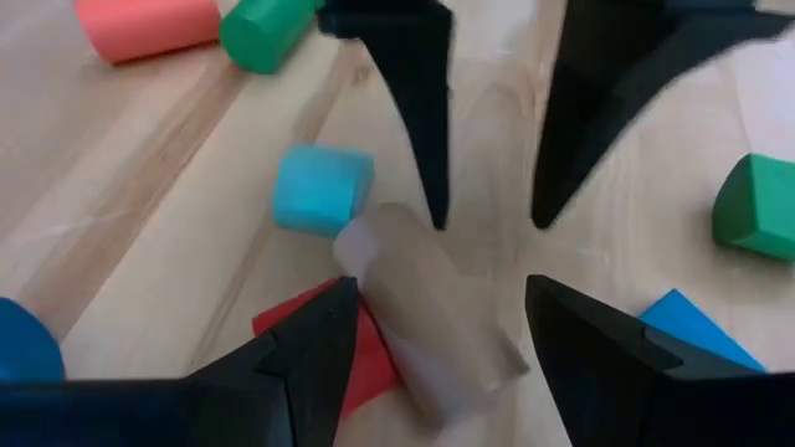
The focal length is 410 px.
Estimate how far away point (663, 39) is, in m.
0.091
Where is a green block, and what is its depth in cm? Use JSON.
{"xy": [754, 203], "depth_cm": 13.6}
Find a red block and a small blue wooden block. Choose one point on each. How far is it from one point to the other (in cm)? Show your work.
Red block: pixel (374, 379), depth ≈ 11.1 cm
Small blue wooden block: pixel (324, 180), depth ≈ 14.4 cm
Gap across the image ≈ 6.1 cm
Depth gap = 14.4 - 11.1 = 3.3 cm
Distance = sqrt(gap across the image^2 + depth gap^2) = sqrt(6.1^2 + 3.3^2) = 6.9 cm
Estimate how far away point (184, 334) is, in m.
0.127
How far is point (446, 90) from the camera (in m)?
0.104
